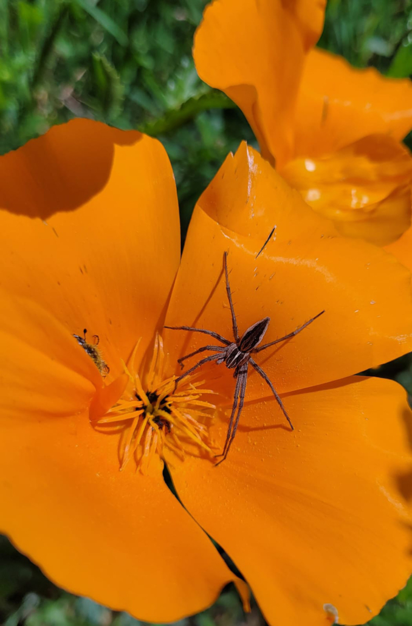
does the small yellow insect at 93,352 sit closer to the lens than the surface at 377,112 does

Yes

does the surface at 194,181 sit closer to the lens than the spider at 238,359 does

No

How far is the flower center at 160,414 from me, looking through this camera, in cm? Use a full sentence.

The distance between the lens and the flower center at 160,414 is 12.2 centimetres.

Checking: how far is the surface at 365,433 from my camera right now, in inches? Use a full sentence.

Along the camera's viewing axis, the surface at 365,433 is 4.7 inches out.

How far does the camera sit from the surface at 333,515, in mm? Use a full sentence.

The z-distance from the camera to the surface at 333,515 is 113 millimetres.

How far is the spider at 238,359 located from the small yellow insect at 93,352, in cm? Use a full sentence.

A string stretched from the spider at 238,359 to the small yellow insect at 93,352 would measure 2.3 centimetres.

